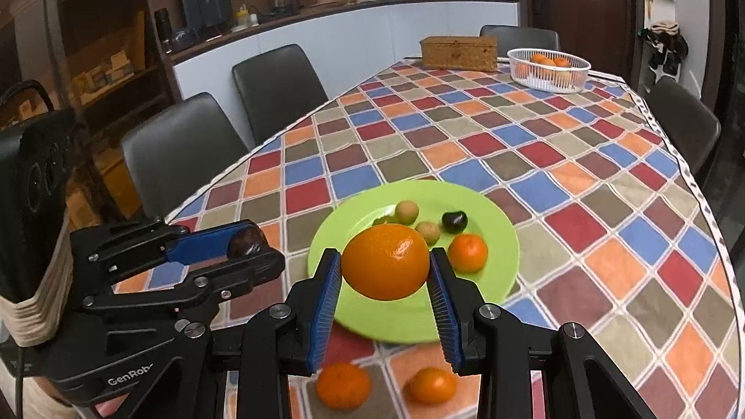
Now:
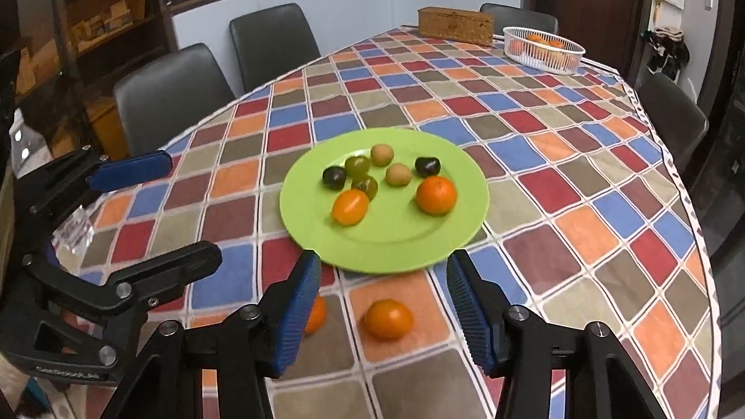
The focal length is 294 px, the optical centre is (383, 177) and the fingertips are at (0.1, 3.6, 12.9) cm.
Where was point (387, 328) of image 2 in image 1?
[432, 394]
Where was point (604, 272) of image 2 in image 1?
[634, 305]
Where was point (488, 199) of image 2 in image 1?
[518, 248]
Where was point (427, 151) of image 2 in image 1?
[452, 203]
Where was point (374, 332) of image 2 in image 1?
[419, 399]
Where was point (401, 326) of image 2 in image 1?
[445, 391]
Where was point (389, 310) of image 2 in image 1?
[434, 378]
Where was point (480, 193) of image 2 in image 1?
[510, 244]
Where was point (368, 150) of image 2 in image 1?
[392, 208]
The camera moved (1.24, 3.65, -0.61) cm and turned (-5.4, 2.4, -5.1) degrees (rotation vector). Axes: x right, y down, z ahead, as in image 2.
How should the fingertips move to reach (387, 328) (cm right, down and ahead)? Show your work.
Same point in image 1: (432, 394)
Lens distortion: too large to triangulate
Depth by eye ~ 18.8 cm
Right of the camera ~ 0.2 cm
Down from the camera ~ 10.7 cm
From the fingertips = (right, down, depth) - fingertips = (0.2, 10.7, 18.8) - (0.1, 3.6, 12.9) = (0.1, 7.1, 5.9) cm
If I closed now, would that point be between the fingertips? no
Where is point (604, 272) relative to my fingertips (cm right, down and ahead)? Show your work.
Same point in image 1: (634, 305)
Lens distortion: too large to triangulate
Depth by eye ~ 22.3 cm
Right of the camera ~ 22.2 cm
Down from the camera ~ 9.6 cm
From the fingertips = (right, down, depth) - fingertips = (22.2, 9.6, 22.3) - (0.1, 3.6, 12.9) = (22.1, 6.0, 9.4) cm
If I closed now, would that point be between the fingertips? no
